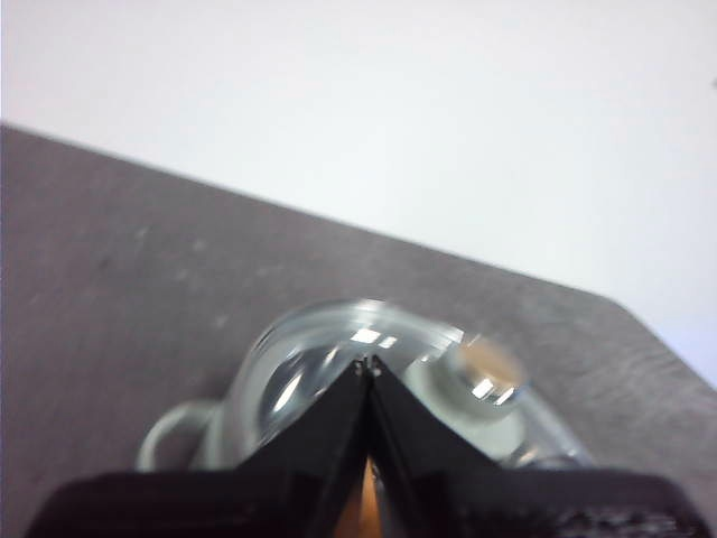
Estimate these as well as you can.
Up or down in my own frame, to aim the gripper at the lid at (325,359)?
It's down.
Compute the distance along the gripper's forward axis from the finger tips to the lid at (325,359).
The lid at (325,359): 18.8 centimeters.
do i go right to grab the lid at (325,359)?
No.
